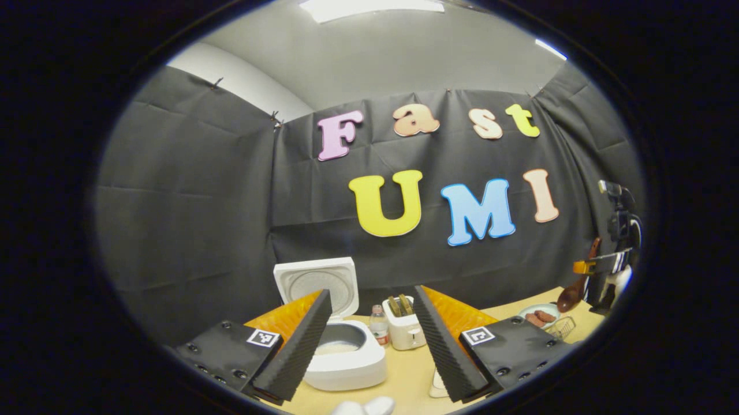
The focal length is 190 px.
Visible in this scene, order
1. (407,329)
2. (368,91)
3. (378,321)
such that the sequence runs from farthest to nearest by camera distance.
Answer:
(368,91)
(378,321)
(407,329)

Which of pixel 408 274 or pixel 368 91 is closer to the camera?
pixel 408 274

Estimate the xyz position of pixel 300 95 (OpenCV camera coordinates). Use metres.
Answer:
(-1.076, -1.966, 2.153)

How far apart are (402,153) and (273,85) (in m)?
2.271

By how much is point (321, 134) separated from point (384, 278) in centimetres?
98.2

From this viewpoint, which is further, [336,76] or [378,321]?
[336,76]

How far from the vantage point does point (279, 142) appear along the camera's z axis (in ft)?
3.457

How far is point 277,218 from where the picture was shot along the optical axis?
38.80 inches

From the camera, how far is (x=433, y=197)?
807mm

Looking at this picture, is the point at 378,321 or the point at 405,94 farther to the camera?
the point at 405,94

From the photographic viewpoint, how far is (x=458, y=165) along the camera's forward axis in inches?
31.18

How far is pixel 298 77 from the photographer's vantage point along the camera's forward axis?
174.4 cm

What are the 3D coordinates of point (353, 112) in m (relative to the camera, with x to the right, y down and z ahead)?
(-0.105, -0.663, 0.960)

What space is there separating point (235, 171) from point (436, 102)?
1.192 m

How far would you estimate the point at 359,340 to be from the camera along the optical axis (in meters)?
0.457

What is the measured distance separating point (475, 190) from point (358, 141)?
2.174ft

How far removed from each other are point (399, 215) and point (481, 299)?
0.649m

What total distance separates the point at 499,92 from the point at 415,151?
2.790 ft

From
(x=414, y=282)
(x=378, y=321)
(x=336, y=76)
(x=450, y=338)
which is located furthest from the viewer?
(x=336, y=76)

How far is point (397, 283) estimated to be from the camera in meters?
0.807

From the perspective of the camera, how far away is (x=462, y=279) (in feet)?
2.401

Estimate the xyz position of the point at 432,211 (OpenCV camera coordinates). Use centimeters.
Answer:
(27.6, 1.3, 80.0)

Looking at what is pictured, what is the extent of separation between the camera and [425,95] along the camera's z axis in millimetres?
863
